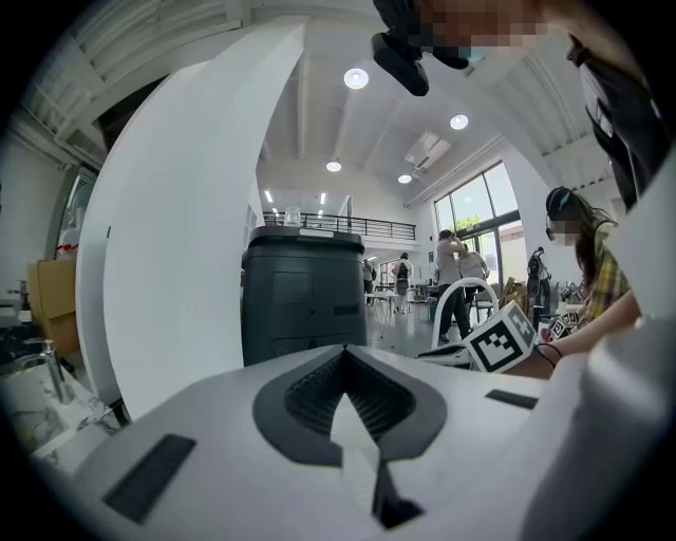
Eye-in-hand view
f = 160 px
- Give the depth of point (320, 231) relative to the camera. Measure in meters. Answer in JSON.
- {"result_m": 0.6}
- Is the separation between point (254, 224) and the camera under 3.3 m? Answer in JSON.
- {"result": true}
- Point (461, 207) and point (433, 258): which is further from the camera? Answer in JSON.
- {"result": "point (433, 258)"}
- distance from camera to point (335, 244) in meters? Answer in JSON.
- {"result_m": 0.6}
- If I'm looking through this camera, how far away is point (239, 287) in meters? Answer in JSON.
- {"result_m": 0.4}
